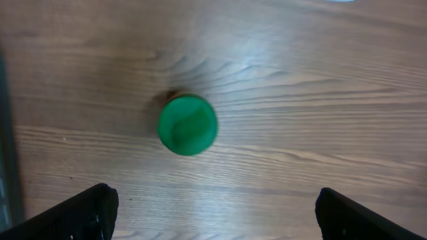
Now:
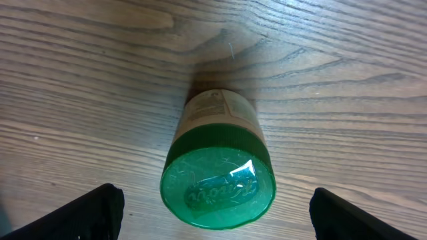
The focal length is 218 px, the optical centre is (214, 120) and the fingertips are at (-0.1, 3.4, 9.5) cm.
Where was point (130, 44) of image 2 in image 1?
[130, 68]
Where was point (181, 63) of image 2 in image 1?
[161, 76]
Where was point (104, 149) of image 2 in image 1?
[112, 141]
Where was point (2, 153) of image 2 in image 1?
[34, 155]
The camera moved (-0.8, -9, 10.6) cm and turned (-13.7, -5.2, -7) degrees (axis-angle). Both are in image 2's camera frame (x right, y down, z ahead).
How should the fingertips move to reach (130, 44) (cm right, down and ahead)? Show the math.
Same point in image 1: (130, 68)
Lens distortion: small
Without the rotation = (130, 68) rotated by (13.7, 5.2, 7) degrees = (156, 1)
Disparity in y = 1 - 44 = -43 px
Pixels from centre = 1 - 120 = -119 px
Depth = (focal length * move down - pixels from centre * move ahead) / disparity = (218 * (-9) - (-119) * 10.6) / (-43) = (-1962 - (-1261.4)) / (-43) = -700.6 / (-43) = 16.3 cm
Right of the camera ~ -6.4 cm
Down from the camera ~ -5.8 cm
Offset = (right, down, depth) - fingertips = (-6.4, -5.8, 16.3) - (-0.1, 3.4, 9.5) = (-6.3, -9.2, 6.8) cm
If I closed now, would that point be between the fingertips? no
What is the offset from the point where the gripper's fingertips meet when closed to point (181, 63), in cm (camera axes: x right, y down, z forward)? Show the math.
Same point in image 1: (161, 76)
Lens distortion: small
Without the rotation = (161, 76) rotated by (13.7, 5.2, 7) degrees = (187, 14)
Disparity in y = 14 - 63 = -49 px
Pixels from centre = 14 - 120 = -106 px
Depth = (focal length * move down - pixels from centre * move ahead) / disparity = (218 * (-9) - (-106) * 10.6) / (-49) = (-1962 - (-1123.6)) / (-49) = -838.4 / (-49) = 17.1 cm
Right of the camera = (x - centre x) * depth / focal length = (181 - 214) * 17.1 / 218 = -2.6 cm
Down from the camera = (y - centre y) * depth / focal length = (63 - 120) * 17.1 / 218 = -4.5 cm
Offset = (right, down, depth) - fingertips = (-2.6, -4.5, 17.1) - (-0.1, 3.4, 9.5) = (-2.5, -7.9, 7.6) cm
If I closed now, would that point be between the fingertips? no
